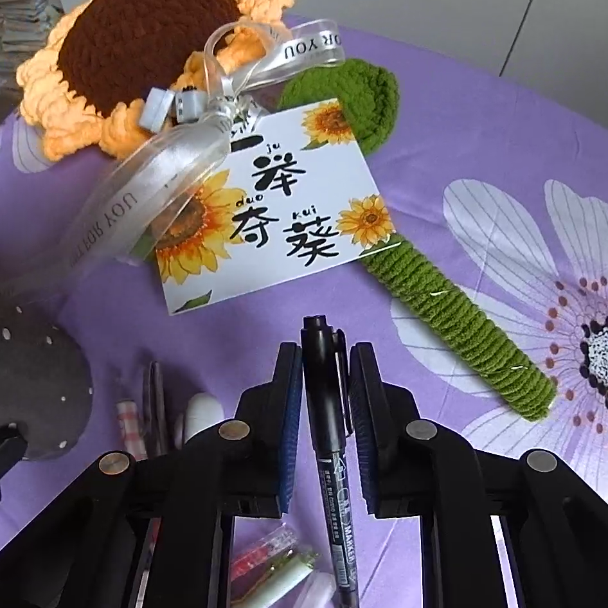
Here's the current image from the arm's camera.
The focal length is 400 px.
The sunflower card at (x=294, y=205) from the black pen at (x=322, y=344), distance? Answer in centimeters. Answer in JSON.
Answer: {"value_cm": 8.6}
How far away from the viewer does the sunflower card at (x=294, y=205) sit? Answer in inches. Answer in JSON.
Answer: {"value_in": 7.3}
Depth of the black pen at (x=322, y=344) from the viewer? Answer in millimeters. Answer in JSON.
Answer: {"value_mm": 116}
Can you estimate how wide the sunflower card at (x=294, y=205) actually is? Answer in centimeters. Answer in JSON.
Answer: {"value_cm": 10.2}
